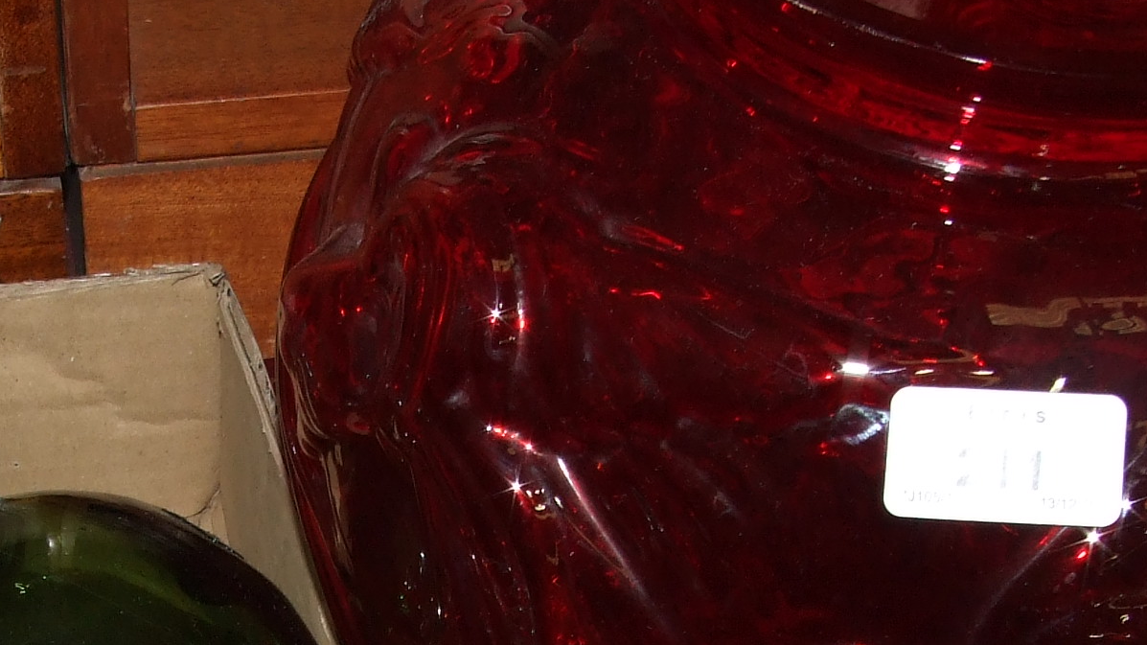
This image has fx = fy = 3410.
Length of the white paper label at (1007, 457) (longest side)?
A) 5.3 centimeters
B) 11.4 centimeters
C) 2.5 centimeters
A)
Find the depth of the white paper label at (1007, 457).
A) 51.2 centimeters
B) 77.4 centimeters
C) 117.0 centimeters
B)
